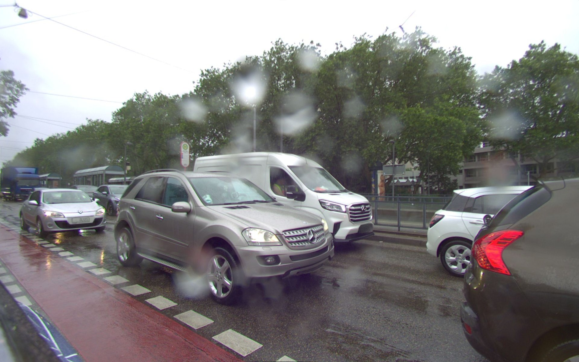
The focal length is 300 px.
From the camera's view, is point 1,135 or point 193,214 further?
point 1,135

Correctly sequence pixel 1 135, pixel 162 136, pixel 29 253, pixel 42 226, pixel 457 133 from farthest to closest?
pixel 162 136 > pixel 1 135 > pixel 457 133 > pixel 42 226 > pixel 29 253

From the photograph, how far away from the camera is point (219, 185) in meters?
5.61

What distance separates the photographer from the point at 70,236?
909 cm

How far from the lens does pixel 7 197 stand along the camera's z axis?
35.4m

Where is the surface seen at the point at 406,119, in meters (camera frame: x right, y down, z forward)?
(12.17, -5.90, 30.19)

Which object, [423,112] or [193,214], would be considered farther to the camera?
[423,112]

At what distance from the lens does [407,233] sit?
8387 millimetres

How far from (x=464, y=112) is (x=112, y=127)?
59.0 metres

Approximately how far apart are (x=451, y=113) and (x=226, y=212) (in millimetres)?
32635

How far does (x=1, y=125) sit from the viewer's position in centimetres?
3710

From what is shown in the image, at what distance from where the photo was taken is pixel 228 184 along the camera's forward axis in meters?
6.12

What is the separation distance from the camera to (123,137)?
2547 inches

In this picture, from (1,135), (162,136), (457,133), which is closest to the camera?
(457,133)

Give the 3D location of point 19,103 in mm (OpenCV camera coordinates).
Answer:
(-29778, -8340, 33719)

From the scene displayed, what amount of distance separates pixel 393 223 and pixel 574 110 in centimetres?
4153

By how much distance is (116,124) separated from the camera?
7193 cm

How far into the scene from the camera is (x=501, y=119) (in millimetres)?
40884

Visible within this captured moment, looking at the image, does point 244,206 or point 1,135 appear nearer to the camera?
point 244,206

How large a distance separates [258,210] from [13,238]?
9427 mm

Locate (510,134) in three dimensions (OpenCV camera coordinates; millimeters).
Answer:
(30775, -6084, 41033)

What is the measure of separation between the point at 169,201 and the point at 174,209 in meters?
0.64

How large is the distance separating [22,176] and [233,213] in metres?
40.9
